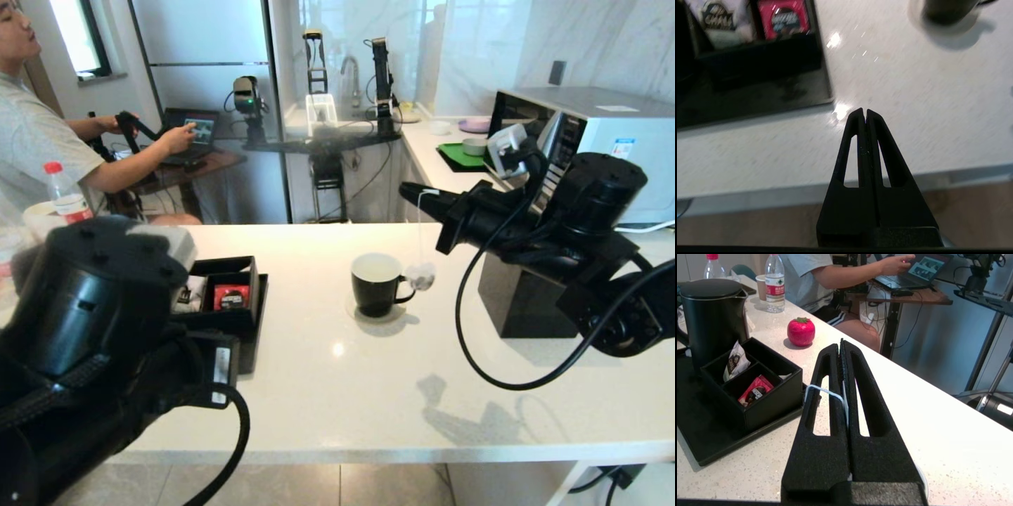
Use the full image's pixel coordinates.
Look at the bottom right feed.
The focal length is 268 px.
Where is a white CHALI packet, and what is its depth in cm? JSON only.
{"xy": [736, 362], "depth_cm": 50.3}
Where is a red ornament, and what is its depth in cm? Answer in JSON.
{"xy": [801, 331], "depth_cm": 69.4}
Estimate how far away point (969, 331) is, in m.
1.501
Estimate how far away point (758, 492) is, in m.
0.367
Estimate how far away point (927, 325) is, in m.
1.710
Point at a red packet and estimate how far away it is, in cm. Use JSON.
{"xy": [755, 389], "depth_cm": 47.9}
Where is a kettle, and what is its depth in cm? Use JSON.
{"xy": [712, 319], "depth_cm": 51.3}
